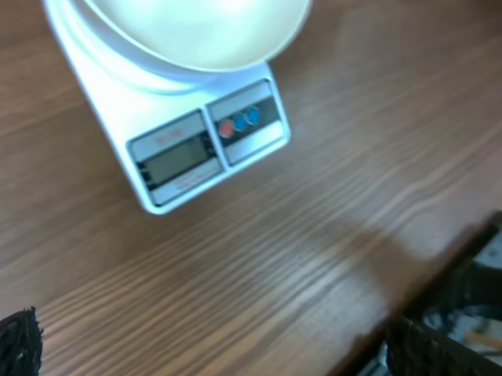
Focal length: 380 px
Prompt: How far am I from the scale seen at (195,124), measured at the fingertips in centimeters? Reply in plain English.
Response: I estimate 22.1 cm.

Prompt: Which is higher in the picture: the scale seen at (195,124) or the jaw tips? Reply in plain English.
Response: The scale seen at (195,124) is higher in the picture.

